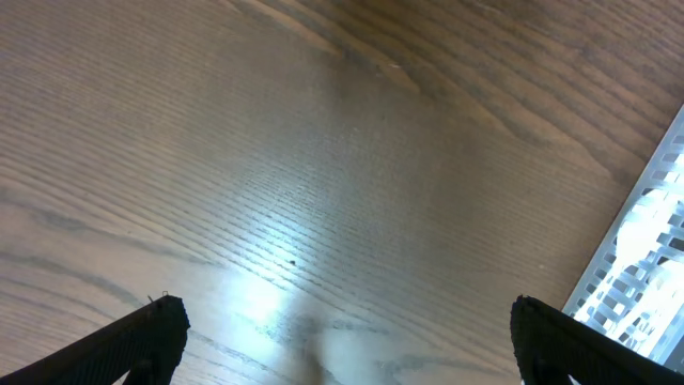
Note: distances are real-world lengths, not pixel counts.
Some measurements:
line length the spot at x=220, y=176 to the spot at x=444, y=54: 18cm
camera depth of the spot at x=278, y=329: 29cm
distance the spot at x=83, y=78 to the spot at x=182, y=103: 7cm
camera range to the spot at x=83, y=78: 24cm
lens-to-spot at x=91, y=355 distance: 6cm
